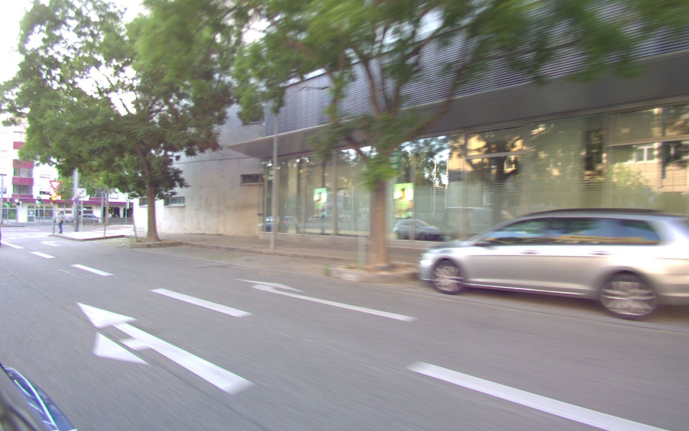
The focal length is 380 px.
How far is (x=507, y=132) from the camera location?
11752 millimetres

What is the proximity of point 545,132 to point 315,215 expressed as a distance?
30.0 ft

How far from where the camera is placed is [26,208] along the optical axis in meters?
61.3

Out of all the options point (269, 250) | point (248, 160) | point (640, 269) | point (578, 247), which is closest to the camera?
point (640, 269)

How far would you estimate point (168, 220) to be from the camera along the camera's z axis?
23.1m

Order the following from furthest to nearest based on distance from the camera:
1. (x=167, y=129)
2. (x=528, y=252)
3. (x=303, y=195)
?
(x=303, y=195) → (x=167, y=129) → (x=528, y=252)

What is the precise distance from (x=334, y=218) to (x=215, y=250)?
203 inches

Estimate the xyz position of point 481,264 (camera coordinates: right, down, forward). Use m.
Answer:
(2.32, 0.81, 6.48)

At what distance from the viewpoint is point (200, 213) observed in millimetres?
21565

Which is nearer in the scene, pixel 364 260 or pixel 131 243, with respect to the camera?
pixel 364 260

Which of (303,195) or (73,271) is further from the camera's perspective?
(303,195)

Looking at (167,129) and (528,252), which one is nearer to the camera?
(528,252)

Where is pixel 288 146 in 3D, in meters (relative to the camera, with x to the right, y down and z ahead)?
(-2.36, -2.81, 15.76)

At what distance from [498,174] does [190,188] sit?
14.6 metres

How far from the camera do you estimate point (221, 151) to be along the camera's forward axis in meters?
18.8

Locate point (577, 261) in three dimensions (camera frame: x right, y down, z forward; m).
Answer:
(3.37, 0.65, 5.54)

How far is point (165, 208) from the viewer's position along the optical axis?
2327 cm

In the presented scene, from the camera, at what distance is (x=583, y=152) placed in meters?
10.0

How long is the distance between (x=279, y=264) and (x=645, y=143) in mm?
9902

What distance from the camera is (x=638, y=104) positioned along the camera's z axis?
29.6ft

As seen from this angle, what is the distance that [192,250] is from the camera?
53.1 feet

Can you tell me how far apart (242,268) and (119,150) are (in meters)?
7.76

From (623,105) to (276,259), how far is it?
405 inches
